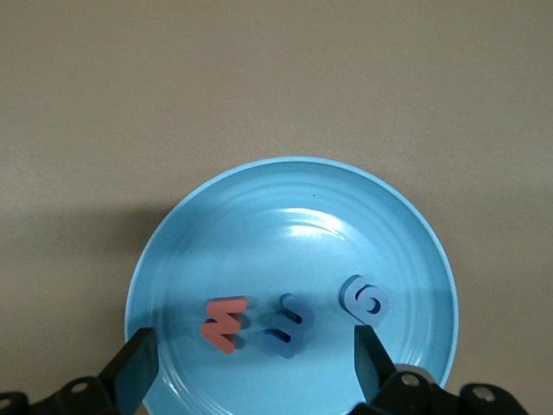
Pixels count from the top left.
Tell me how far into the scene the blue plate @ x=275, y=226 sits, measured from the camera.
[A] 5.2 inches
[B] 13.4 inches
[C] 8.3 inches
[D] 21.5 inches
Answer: C
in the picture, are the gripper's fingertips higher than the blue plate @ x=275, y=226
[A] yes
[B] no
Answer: B
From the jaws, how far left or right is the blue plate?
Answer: Right: 0.4 inches.
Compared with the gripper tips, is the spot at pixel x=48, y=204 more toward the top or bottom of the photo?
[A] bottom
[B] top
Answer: B
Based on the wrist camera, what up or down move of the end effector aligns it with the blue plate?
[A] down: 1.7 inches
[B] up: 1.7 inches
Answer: B
